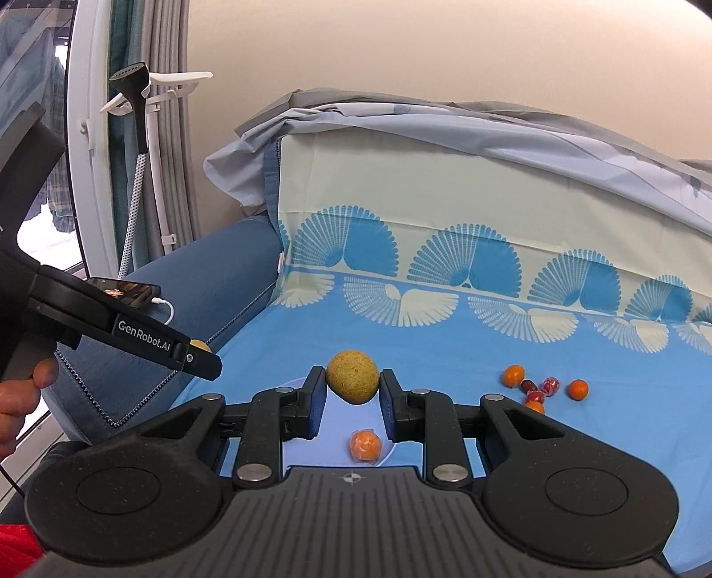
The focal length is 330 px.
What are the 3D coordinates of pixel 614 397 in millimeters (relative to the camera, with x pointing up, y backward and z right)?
(-179, -442, 469)

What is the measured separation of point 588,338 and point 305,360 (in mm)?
609

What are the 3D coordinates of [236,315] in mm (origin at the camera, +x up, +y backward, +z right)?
(-35, -652, -239)

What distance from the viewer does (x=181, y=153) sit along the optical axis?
39.35 inches

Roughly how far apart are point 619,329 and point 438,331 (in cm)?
47.6

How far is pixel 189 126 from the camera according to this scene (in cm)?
100.8

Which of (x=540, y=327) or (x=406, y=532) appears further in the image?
(x=540, y=327)

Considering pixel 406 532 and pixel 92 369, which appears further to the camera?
pixel 92 369

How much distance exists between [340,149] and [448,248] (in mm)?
358

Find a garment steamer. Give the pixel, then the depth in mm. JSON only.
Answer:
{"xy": [138, 110], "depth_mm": 658}

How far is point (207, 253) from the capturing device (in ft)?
2.100

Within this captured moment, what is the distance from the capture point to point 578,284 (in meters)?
0.693

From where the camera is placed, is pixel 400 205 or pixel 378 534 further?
pixel 400 205

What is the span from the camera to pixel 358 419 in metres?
0.450

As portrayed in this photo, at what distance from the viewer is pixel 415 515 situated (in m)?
0.046

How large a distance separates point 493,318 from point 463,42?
0.764m

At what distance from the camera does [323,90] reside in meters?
0.756

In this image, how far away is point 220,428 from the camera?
0.284 ft
